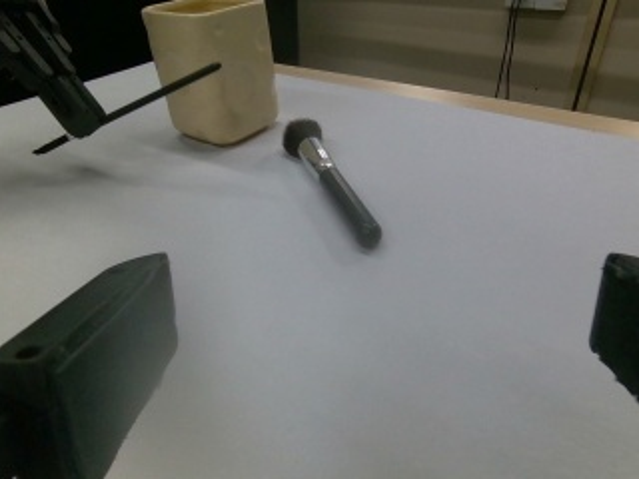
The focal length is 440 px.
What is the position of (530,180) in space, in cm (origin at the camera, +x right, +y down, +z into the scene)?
(15.6, -4.4, 31.1)

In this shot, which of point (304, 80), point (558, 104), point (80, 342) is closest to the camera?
point (80, 342)

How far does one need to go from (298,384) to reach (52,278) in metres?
0.168

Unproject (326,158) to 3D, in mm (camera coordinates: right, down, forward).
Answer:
(6, -60, 321)

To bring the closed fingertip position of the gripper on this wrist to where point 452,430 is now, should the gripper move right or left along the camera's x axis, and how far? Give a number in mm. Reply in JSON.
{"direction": "right", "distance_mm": 37}

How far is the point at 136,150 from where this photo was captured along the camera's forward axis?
15.77 inches

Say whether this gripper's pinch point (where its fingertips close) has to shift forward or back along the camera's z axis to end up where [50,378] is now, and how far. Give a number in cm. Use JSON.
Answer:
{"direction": "back", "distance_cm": 5.5}

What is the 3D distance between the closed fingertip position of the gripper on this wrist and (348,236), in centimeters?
16.2

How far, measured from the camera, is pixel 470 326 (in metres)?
0.208

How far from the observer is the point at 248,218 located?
0.978 ft

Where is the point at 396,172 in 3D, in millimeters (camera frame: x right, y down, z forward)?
(60, -52, 334)

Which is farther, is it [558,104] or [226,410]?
[558,104]

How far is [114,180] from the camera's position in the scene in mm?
356

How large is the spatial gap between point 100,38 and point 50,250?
2.198ft

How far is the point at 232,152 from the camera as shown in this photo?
1.254 feet

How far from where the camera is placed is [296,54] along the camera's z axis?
4.332ft

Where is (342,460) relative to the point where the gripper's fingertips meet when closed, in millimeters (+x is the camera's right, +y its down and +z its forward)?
(-6, 77, 51)

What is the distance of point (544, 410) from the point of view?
0.170m

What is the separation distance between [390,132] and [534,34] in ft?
3.905

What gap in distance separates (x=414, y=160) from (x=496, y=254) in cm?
12.6

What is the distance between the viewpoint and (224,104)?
368mm

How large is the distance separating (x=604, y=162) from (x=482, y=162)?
9.3 centimetres

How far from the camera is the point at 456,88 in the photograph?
1.500 m

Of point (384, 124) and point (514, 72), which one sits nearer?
point (384, 124)

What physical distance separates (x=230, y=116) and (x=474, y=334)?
0.274 metres

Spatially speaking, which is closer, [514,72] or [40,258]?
[40,258]

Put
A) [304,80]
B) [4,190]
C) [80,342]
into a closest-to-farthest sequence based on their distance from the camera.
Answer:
1. [80,342]
2. [4,190]
3. [304,80]
